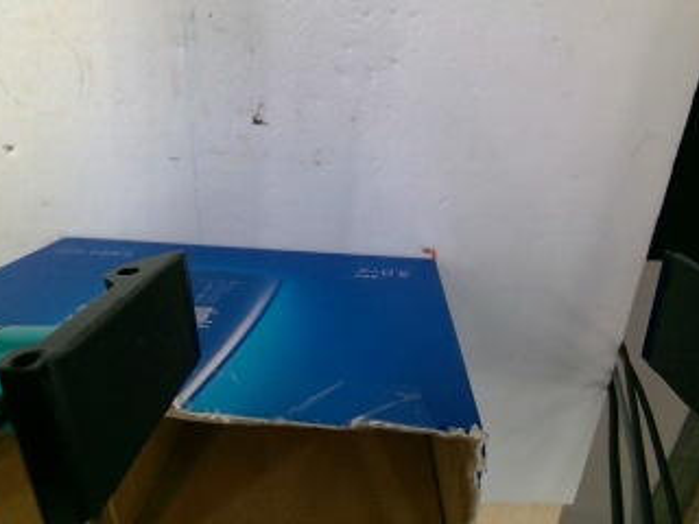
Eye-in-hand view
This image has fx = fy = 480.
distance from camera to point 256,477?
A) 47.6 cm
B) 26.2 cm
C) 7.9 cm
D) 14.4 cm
B) 26.2 cm
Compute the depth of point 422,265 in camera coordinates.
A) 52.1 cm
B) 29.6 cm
B) 29.6 cm
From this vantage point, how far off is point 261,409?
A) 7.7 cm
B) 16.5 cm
B) 16.5 cm
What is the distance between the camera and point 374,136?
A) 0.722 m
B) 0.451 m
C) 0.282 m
C) 0.282 m
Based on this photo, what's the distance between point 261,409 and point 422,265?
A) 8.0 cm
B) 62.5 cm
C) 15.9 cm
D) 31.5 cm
C) 15.9 cm
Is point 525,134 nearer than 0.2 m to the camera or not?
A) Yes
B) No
B) No
